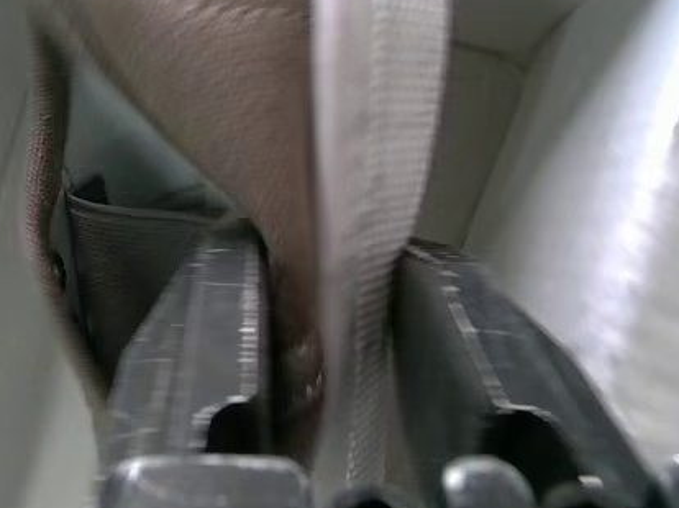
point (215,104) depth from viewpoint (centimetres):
7.4
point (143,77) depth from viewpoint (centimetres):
7.7
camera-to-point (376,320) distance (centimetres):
8.7
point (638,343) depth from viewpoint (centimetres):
9.4
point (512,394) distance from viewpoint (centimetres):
6.4
